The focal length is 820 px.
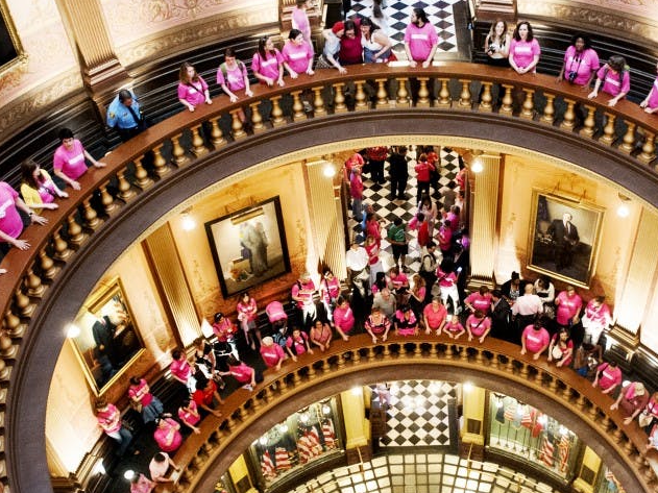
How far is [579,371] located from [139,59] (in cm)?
857

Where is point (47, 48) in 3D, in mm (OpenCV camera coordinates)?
(-3749, -2650, 11386)

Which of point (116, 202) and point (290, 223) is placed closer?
point (116, 202)

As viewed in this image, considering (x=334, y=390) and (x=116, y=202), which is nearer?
(x=116, y=202)

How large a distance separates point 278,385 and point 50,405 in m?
3.88

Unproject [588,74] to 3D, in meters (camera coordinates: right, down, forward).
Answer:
(3.49, -2.32, 10.78)

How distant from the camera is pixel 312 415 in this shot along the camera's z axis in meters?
16.0

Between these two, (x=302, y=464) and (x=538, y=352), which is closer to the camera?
(x=538, y=352)

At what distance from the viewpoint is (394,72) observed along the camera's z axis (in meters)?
11.6

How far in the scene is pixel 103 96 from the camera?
39.3 feet

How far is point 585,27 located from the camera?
12.4 metres

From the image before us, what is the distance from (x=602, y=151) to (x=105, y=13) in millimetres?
7189

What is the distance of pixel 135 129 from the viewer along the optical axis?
36.0 feet

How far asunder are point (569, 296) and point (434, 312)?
232 cm

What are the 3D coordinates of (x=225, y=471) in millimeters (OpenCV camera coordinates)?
(-1722, 3786, 13852)

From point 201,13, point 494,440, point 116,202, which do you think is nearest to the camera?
point 116,202

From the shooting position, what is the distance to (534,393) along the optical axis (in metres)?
13.8

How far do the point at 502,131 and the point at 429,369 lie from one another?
16.4 feet

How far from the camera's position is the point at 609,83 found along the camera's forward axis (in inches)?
415

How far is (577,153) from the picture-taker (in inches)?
432

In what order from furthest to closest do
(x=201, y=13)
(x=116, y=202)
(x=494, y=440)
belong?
(x=494, y=440)
(x=201, y=13)
(x=116, y=202)

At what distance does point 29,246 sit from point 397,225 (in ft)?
23.1

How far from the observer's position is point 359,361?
1447 centimetres
